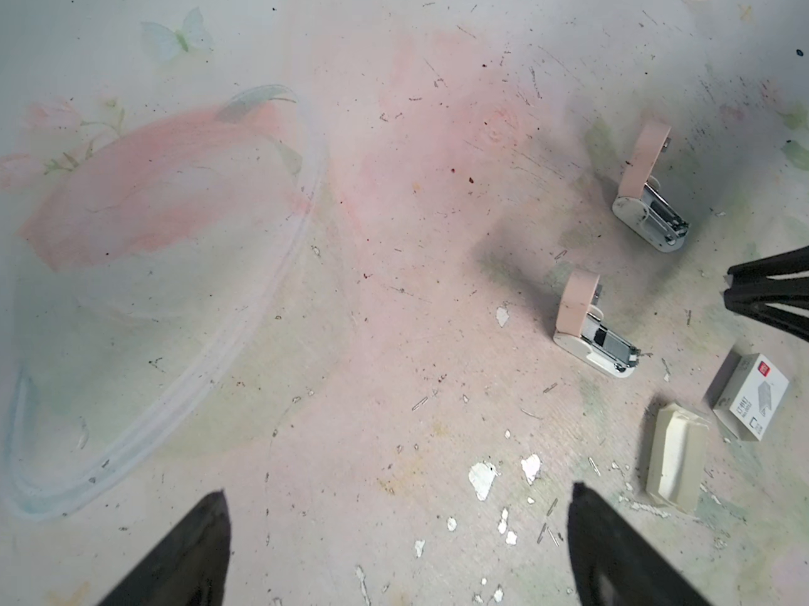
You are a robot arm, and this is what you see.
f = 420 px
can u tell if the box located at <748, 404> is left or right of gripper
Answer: Right
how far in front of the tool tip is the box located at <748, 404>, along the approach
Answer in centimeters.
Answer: 17.1 centimeters
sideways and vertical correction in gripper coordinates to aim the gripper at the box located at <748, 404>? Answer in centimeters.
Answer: 26.3 centimeters right, 14.0 centimeters down
